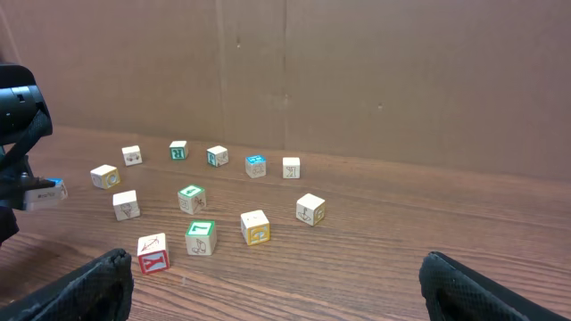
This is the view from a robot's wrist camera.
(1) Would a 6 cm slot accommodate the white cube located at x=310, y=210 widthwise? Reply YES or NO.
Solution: YES
